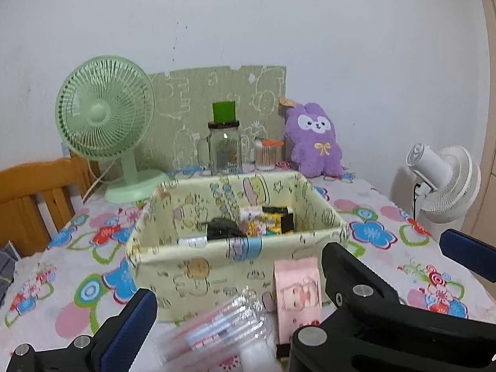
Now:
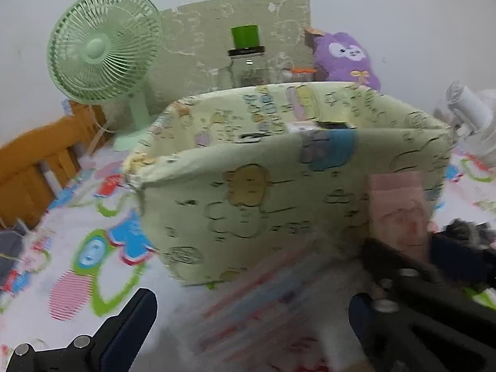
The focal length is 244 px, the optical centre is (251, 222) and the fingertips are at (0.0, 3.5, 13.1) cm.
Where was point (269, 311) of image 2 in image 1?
[211, 340]
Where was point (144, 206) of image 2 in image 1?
[138, 273]
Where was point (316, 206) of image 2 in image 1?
[241, 279]
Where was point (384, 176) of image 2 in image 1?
[286, 263]
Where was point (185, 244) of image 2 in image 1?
[161, 296]
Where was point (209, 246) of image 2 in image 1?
[175, 299]
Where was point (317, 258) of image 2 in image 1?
[242, 311]
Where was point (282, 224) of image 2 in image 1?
[220, 289]
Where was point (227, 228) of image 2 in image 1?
[186, 290]
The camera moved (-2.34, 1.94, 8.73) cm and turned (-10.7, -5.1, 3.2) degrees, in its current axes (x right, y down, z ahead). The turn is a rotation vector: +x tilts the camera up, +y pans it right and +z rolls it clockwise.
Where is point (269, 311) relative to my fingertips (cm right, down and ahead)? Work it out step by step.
Match in image 1: (211, 340)
Lens distortion: too large to triangulate
Estimated depth ≈ 11.5 cm
Right of the camera ≈ 0.9 cm
Down from the camera ≈ 4.4 cm
Offset = (right, down, depth) − fingertips = (0.9, 4.4, 11.5) − (0.0, 3.5, 13.1) = (0.9, 0.9, -1.6) cm
Between the fingers? yes
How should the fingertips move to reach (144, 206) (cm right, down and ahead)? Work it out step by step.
Match in image 1: (138, 273)
Lens distortion: too large to triangulate
Estimated depth ≈ 11.3 cm
Right of the camera ≈ -5.3 cm
Down from the camera ≈ -0.8 cm
Offset = (right, down, depth) − fingertips = (-5.3, -0.8, 11.3) − (0.0, 3.5, 13.1) = (-5.3, -4.3, -1.8) cm
Between the fingers? no
